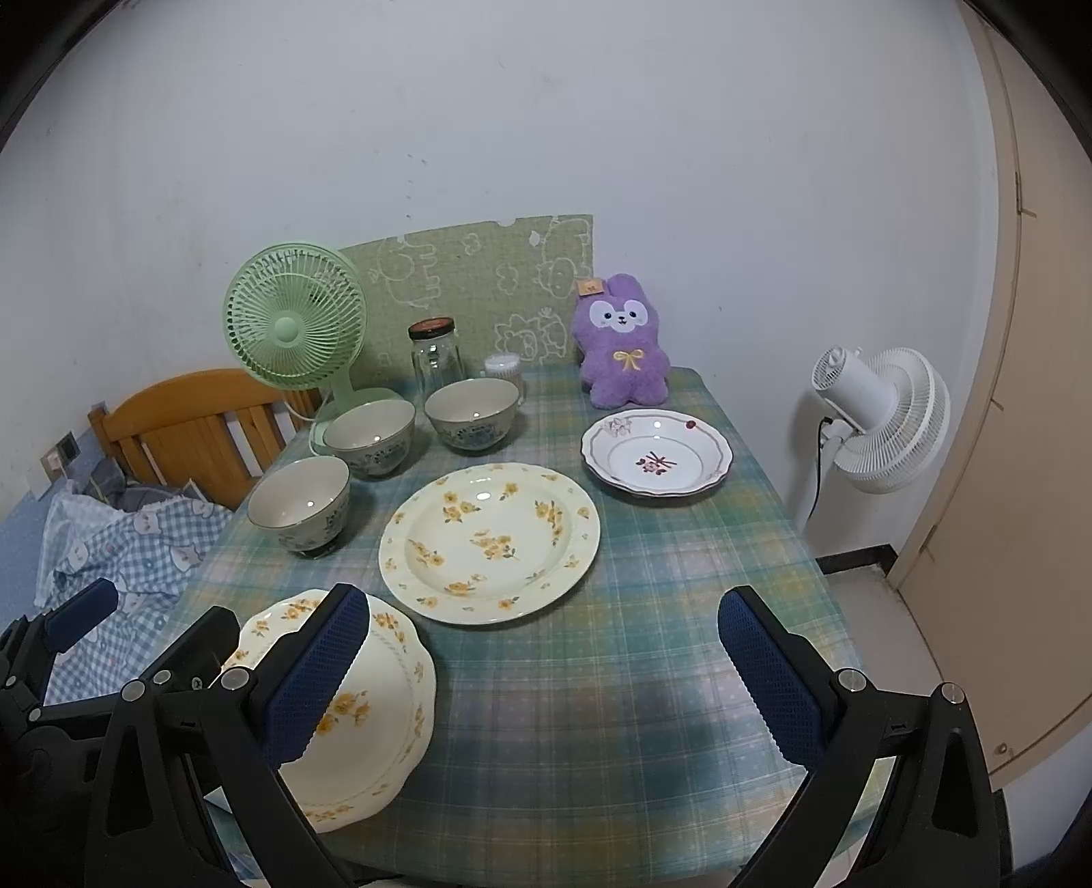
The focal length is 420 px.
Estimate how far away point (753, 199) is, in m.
0.552
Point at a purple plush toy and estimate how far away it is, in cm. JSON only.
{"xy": [615, 325], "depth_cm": 59.4}
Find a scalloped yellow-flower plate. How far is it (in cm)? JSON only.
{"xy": [373, 735], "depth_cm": 24.3}
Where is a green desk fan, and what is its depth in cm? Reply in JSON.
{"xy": [293, 303], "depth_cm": 43.5}
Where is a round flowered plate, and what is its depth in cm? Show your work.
Position in the image: (486, 544)
Opposite edges: (380, 565), (598, 521)
Size in pixels = √((598 − 380)² + (565 − 521)²) = 222 px
Real size ≈ 20.2 cm
Depth = focal length × real size ÷ size in pixels = 420 × 20.2 ÷ 222 = 38.2 cm
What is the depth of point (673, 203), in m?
0.572
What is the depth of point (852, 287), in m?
0.618
